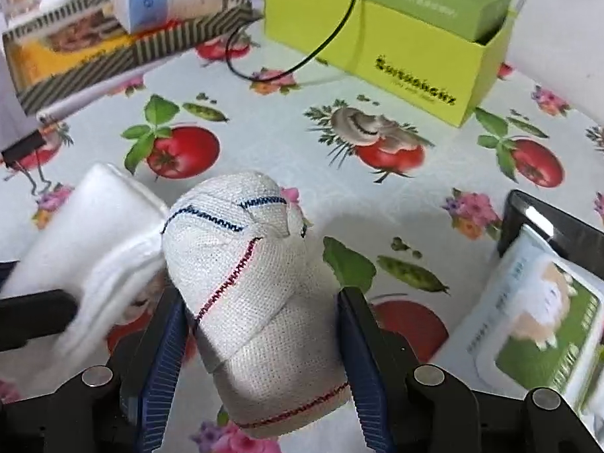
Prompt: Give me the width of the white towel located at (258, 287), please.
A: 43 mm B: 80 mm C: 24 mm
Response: A

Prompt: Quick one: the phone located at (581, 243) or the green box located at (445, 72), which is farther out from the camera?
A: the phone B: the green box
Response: B

